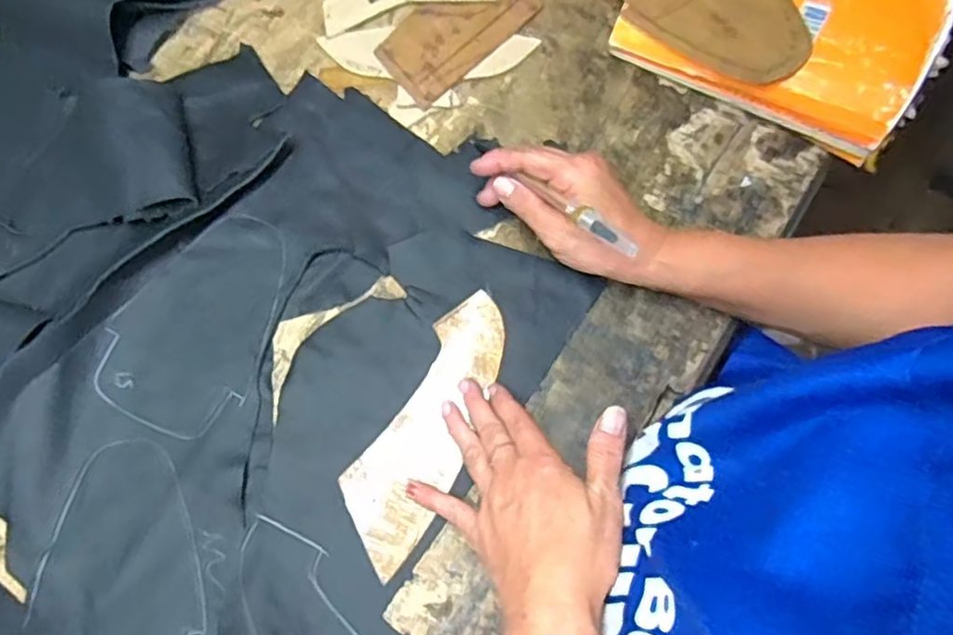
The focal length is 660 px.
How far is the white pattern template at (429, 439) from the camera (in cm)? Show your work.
Endpoints: (500, 310), (359, 536)
True size ≈ 17.2 cm
Apparent size = √((500 − 359)² + (536 − 310)²) = 266 px
Depth = focal length × true size ÷ apparent size = 660 × 17.2 ÷ 266 = 42.7 cm
